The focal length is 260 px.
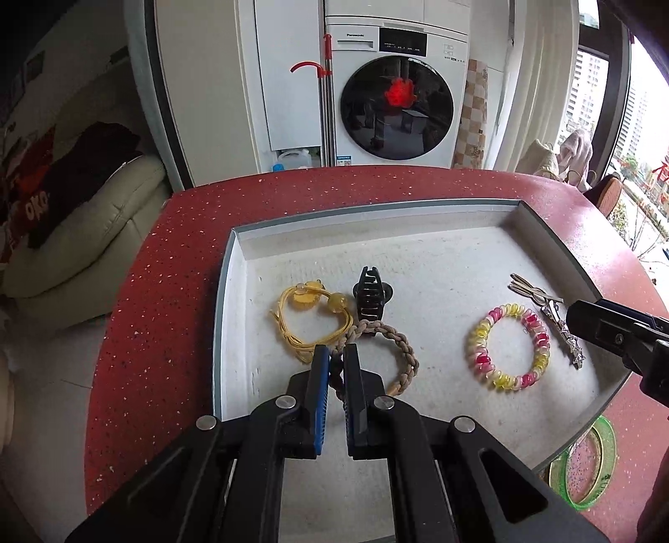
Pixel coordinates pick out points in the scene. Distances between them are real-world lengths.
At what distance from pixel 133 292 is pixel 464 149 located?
4.573 ft

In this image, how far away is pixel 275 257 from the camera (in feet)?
0.688

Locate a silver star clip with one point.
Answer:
[564, 334]

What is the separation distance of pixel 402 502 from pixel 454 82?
1.258m

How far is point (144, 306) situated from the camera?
0.187 meters

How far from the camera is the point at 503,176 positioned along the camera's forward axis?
324 millimetres

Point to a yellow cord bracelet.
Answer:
[299, 321]

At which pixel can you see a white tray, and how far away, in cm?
(221, 317), 13.9 cm

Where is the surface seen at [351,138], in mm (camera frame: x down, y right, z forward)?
(-623, 58, 968)

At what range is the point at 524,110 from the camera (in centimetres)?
67.8

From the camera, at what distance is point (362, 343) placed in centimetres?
15.7

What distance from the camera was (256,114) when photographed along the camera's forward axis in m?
0.760

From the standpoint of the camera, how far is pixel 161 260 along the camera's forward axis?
0.224m

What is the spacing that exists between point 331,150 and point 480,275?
942mm

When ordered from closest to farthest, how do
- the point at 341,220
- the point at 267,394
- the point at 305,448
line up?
the point at 305,448 < the point at 267,394 < the point at 341,220

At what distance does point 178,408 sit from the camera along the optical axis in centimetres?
13.4

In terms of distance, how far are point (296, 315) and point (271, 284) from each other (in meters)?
0.037

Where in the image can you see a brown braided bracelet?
[407, 353]

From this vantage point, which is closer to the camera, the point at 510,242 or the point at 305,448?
the point at 305,448

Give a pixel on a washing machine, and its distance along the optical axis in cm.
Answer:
(397, 100), 83.5 cm

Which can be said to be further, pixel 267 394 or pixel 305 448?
pixel 267 394

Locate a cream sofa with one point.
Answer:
[84, 233]

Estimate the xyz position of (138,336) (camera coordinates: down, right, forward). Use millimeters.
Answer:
(43, -168, 167)
